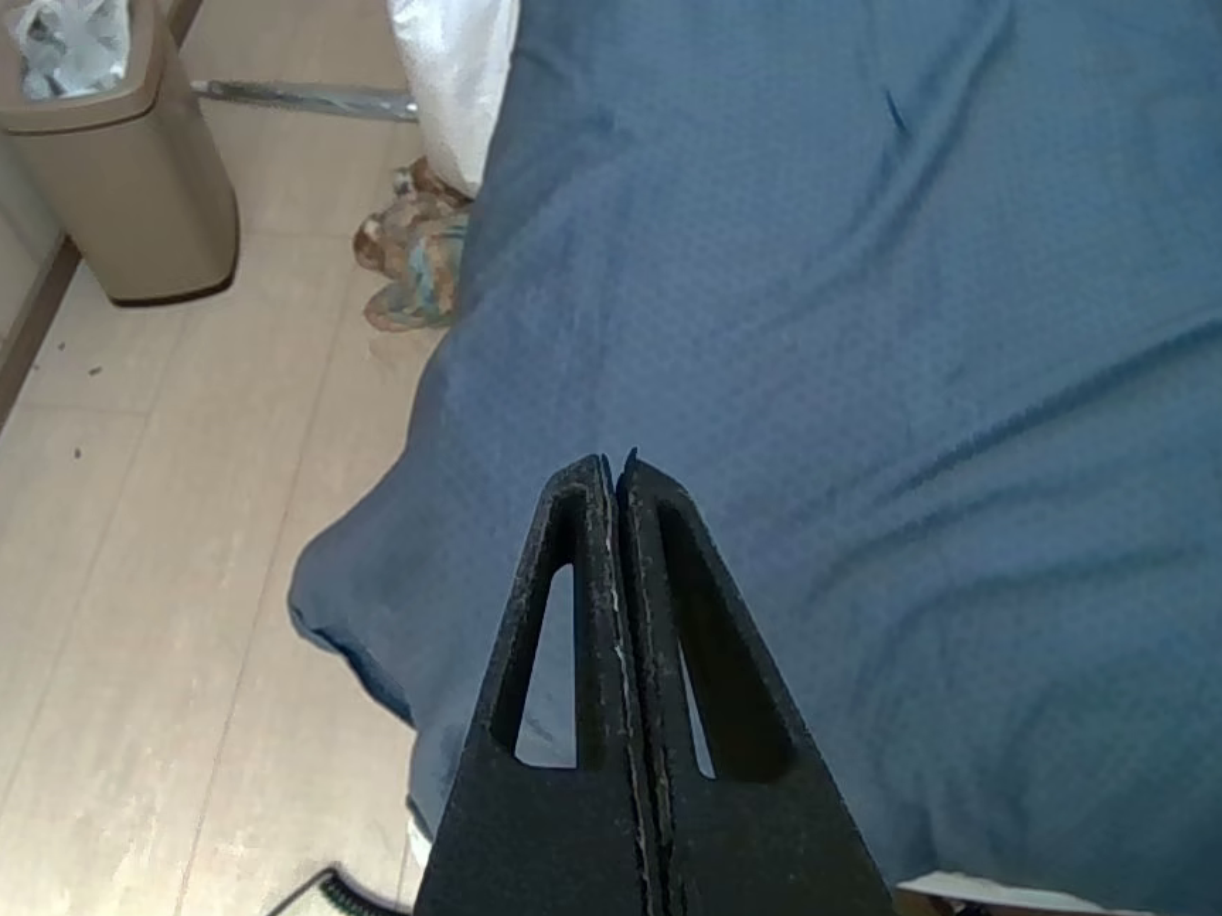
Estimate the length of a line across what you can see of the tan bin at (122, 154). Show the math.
Physical span: about 22.2 cm
Edge pixels: (40, 187), (203, 122)
Span in the image = sqrt((203 - 40)^2 + (187 - 122)^2) = 175 px
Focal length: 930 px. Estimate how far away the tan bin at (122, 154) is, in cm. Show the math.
Distance from the camera = focal length * physical span / span in the image = 930 * 22.2 / 175 = 118.0 cm
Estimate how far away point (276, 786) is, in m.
1.07
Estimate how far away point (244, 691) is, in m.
1.12
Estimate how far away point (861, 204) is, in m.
0.43
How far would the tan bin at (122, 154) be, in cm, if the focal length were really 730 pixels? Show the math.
Distance from the camera = focal length * physical span / span in the image = 730 * 22.2 / 175 = 92.6 cm
